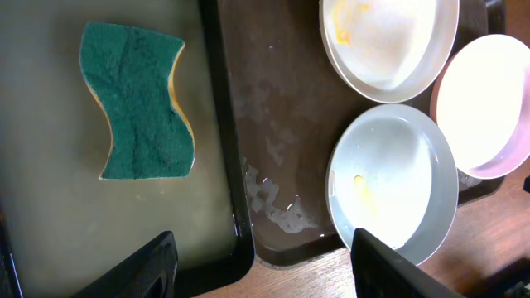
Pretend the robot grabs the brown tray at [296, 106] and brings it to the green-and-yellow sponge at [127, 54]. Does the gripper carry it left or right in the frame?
left
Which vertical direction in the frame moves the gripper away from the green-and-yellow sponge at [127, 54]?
down
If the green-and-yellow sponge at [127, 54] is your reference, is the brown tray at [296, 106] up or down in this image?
down
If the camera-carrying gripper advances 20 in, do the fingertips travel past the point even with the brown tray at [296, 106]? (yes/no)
yes
